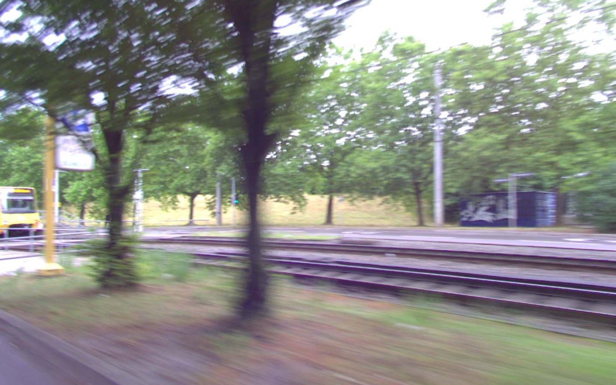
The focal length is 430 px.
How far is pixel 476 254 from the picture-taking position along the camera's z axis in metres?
13.1

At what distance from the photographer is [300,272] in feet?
36.4

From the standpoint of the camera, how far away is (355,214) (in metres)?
52.0

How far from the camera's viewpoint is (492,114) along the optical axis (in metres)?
24.6

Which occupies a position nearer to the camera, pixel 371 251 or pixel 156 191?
pixel 371 251

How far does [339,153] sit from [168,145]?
30413 millimetres

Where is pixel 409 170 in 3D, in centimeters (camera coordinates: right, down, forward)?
(692, -150, 2902)

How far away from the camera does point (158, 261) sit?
10.3m

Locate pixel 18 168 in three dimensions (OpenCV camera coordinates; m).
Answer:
(-36.99, -2.94, 58.09)

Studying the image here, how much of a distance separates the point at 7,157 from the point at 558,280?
71.8 m

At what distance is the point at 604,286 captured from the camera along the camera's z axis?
709cm

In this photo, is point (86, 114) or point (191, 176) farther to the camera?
point (191, 176)

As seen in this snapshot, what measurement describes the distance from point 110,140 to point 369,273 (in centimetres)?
598

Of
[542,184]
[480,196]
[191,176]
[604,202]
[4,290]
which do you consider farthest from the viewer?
[191,176]

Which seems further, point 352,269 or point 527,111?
point 527,111

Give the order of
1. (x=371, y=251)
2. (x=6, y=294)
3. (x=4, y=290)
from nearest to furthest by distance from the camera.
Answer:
(x=6, y=294) → (x=4, y=290) → (x=371, y=251)

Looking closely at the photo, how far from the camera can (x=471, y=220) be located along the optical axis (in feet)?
109

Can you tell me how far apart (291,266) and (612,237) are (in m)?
14.5

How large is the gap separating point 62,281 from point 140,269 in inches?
106

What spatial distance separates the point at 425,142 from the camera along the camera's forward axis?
29.4m

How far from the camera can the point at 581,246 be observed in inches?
553

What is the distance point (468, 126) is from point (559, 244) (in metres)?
13.7

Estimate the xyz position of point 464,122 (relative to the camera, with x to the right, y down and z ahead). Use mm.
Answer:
(9648, -4190, 26025)
